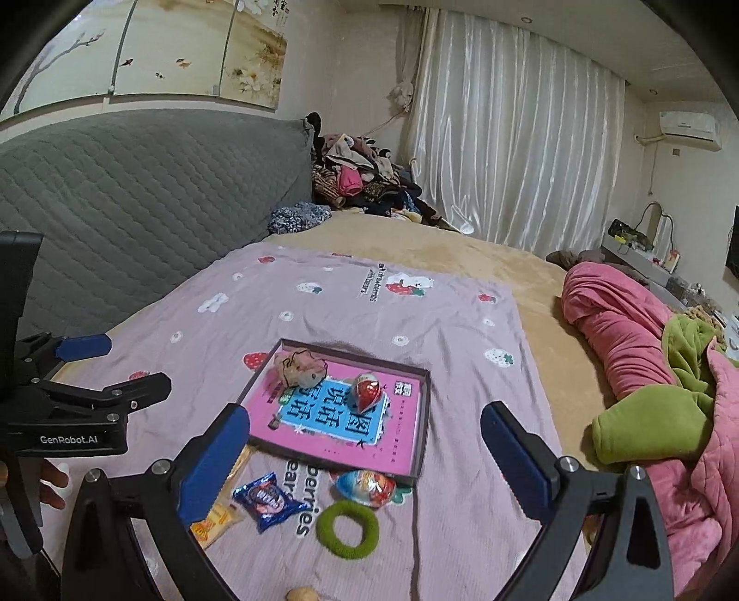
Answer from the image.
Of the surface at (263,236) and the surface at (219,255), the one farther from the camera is the surface at (263,236).
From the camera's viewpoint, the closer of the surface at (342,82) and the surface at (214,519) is the surface at (214,519).
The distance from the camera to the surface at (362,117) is 2.17m.
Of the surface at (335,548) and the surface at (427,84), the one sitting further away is the surface at (427,84).
